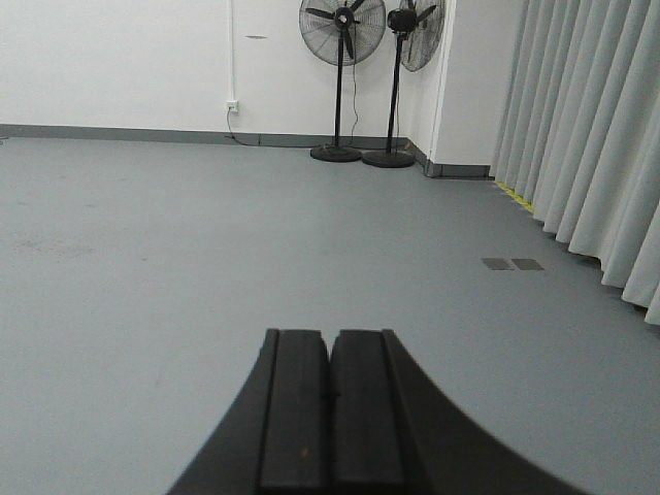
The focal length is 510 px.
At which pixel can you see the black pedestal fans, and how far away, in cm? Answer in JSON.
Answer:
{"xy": [341, 31], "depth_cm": 347.2}

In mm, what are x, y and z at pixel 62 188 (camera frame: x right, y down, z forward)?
(-1468, -234, 2828)

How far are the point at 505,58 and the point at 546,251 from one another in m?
1.301

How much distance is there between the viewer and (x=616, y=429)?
1368 millimetres

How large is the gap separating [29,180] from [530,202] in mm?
2823

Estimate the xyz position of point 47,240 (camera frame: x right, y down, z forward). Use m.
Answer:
(-1.216, 0.044, 2.223)

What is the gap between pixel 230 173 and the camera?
10.496 feet

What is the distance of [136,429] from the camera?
4.236 ft

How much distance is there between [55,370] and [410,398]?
1.629 meters

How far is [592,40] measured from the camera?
2248mm

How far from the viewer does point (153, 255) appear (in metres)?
2.144

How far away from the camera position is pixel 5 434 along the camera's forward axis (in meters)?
1.255

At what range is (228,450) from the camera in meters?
0.092

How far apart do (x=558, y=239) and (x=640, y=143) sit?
55.3cm

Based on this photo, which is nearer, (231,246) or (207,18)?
(231,246)

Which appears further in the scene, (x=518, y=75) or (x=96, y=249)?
(x=518, y=75)

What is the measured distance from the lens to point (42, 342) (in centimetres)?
158.2

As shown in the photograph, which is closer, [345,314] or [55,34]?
[345,314]
